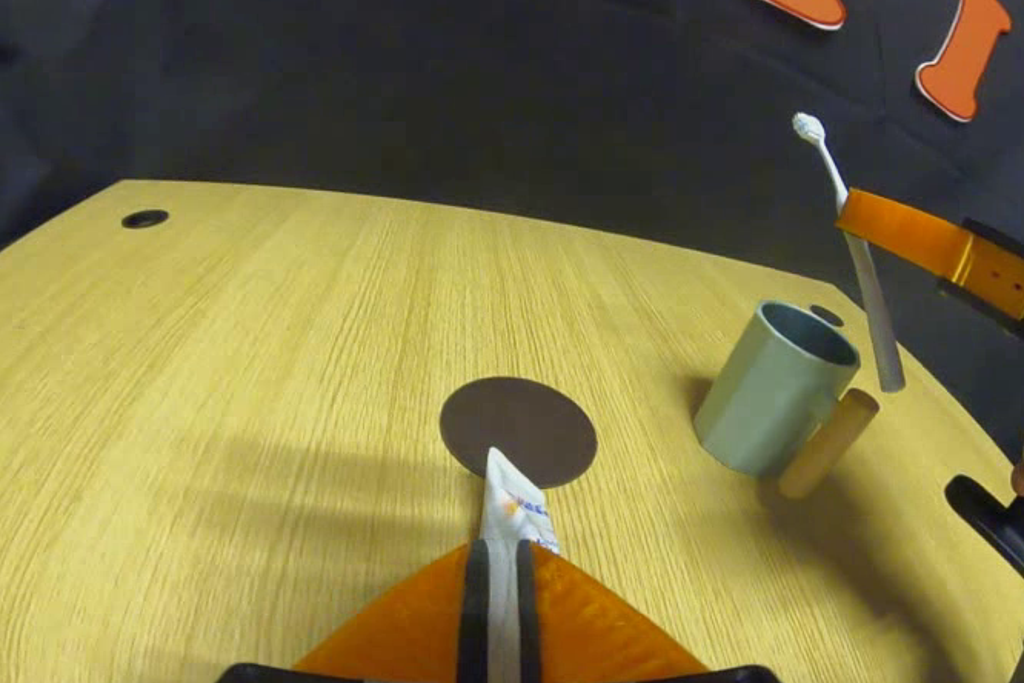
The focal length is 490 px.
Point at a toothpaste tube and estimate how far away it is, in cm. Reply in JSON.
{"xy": [514, 513], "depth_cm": 21.1}
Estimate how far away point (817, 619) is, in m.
0.20
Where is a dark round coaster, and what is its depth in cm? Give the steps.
Position in the image: (518, 429)
Edges: (439, 414), (596, 445)
Span in pixels = √((596 - 439)² + (445 - 414)²) = 160 px
Real span ≈ 9.8 cm
Depth = focal length · real span / span in pixels = 490 · 9.8 / 160 = 30.0 cm
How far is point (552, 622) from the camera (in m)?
0.09
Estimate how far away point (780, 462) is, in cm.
28.0
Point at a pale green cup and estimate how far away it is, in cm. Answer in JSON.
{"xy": [775, 388], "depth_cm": 25.3}
